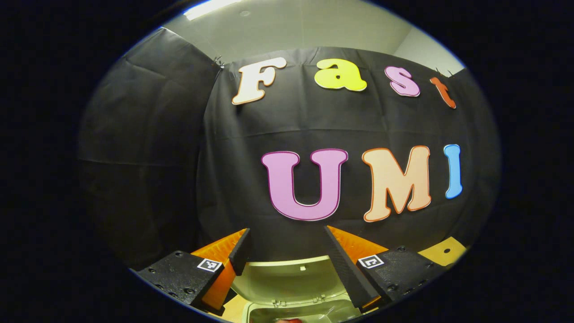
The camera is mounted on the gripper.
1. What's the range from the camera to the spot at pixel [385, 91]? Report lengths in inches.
18.4 inches
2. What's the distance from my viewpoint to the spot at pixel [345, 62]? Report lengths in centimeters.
51.6 centimeters
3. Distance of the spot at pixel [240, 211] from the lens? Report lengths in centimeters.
62.2 centimeters
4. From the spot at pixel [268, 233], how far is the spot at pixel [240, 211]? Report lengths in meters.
0.180 meters
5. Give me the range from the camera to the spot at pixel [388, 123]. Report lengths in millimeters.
455 millimeters
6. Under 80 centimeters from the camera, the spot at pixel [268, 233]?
Yes
